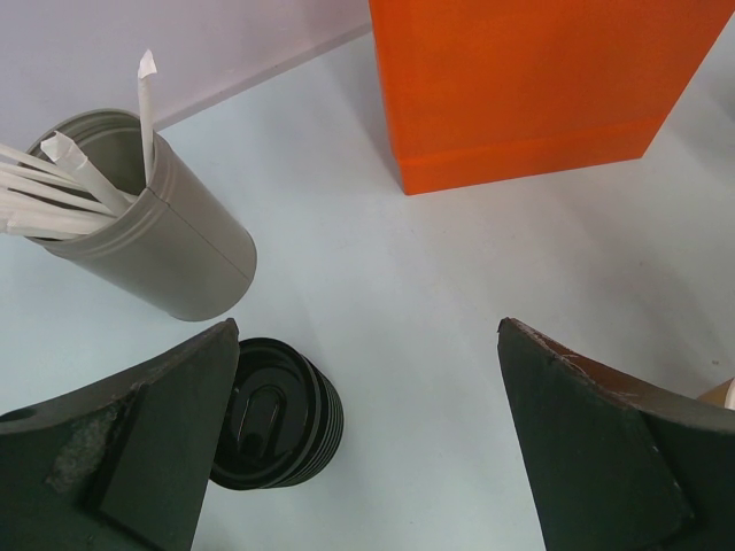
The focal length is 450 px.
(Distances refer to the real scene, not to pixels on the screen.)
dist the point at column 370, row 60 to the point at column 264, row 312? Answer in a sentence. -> I'd say 30 centimetres.
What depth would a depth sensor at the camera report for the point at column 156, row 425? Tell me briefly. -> Looks like 9 centimetres.
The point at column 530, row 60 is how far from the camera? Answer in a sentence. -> That's 27 centimetres.
